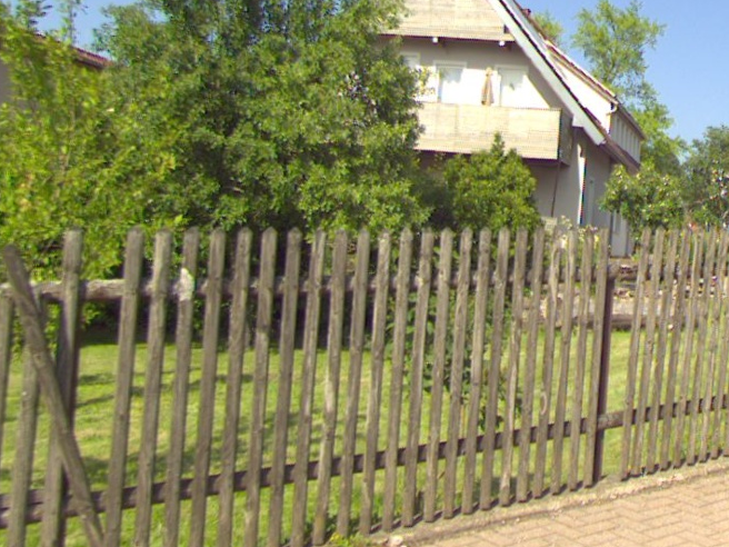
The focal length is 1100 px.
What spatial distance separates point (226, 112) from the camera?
1830cm

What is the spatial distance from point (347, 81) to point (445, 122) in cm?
1409

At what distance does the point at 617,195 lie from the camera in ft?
105

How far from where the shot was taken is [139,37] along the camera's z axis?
56.4 ft

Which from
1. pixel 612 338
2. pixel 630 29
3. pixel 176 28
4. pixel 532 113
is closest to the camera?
pixel 612 338

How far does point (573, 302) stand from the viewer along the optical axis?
16.5 feet

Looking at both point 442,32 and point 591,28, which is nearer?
point 442,32

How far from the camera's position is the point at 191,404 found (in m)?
10.7

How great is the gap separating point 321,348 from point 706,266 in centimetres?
224

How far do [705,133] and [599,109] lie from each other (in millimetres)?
30370

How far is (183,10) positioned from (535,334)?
13.6 metres

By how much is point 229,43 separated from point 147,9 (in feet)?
4.66

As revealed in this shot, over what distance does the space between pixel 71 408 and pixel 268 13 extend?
384 inches

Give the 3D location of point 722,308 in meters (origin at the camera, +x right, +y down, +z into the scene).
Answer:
(1.87, 0.19, 5.57)

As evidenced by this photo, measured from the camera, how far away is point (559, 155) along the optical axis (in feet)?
103

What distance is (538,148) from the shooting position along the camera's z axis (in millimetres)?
31238

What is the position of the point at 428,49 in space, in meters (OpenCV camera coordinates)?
(2.11, -6.88, 35.17)

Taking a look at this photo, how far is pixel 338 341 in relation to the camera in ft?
14.6

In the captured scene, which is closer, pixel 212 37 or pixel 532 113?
pixel 212 37

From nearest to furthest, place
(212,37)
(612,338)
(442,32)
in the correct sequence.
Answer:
(612,338) → (212,37) → (442,32)

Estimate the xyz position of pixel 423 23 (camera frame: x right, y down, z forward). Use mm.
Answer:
(1889, -7440, 34170)

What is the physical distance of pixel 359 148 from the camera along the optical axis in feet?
60.6
